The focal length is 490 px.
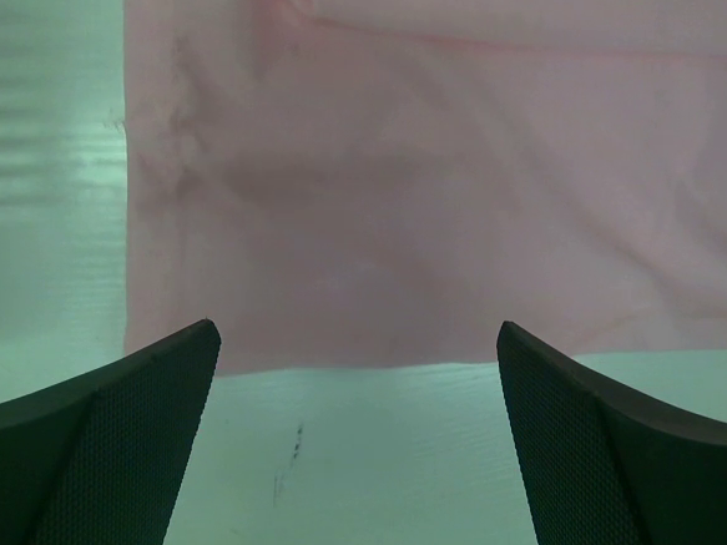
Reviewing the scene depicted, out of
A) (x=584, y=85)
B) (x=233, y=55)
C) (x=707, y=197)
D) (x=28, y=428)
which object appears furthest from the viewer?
(x=707, y=197)

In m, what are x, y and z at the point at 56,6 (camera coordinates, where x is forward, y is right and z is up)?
(0.174, -0.109, 0.094)

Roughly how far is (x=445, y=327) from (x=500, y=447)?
0.283ft

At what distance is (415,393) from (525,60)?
6.63 inches

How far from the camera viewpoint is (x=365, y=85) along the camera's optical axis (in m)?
0.206

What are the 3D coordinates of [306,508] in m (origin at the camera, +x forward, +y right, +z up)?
(0.256, -0.030, -0.124)

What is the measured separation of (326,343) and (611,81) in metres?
0.186

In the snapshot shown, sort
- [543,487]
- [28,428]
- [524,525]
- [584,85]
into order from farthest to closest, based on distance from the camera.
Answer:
1. [524,525]
2. [584,85]
3. [543,487]
4. [28,428]

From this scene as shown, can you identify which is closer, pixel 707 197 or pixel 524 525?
pixel 707 197

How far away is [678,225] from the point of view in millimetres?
264

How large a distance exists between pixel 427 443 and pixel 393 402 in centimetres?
3.4

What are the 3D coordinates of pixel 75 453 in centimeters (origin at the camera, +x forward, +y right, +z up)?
(8.0, -4.7, -2.9)

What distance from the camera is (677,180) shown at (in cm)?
25.6

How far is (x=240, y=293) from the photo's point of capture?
21.7 centimetres

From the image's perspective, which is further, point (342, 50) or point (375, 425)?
point (375, 425)

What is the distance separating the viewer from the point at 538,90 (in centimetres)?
22.4

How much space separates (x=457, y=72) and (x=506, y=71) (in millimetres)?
24

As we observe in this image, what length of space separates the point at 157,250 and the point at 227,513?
138 mm

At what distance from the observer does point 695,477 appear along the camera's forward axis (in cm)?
5.6

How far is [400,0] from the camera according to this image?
20.0 centimetres

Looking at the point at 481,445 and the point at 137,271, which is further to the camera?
the point at 481,445

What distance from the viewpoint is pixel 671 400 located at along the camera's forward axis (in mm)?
299

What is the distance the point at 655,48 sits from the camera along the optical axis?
232 mm
